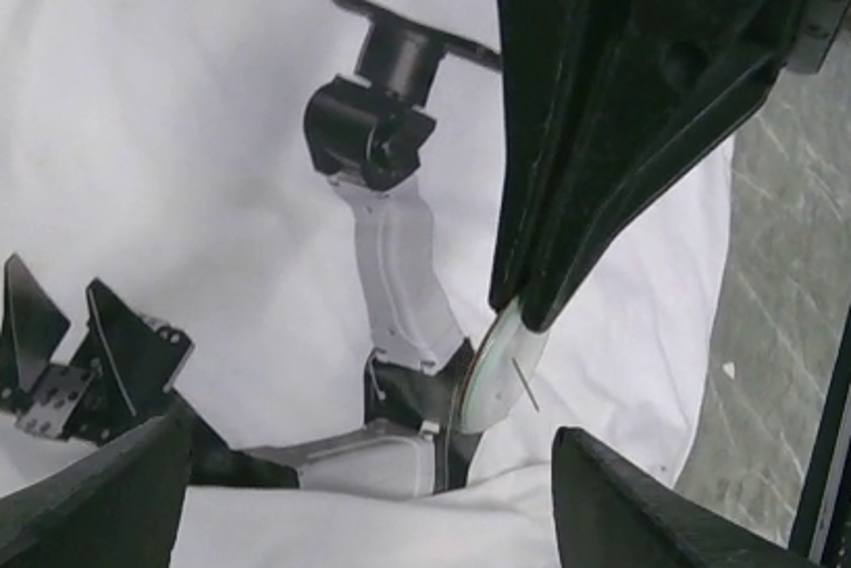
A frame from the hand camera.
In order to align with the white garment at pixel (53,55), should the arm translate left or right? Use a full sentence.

Relative to the end effector, the white garment at pixel (53,55) falls on the left.

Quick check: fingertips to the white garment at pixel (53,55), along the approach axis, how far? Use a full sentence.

Ignoring sideways offset, the white garment at pixel (53,55) is ahead of the fingertips along the gripper's axis by 21.7 cm.

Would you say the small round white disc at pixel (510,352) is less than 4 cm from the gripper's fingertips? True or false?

false

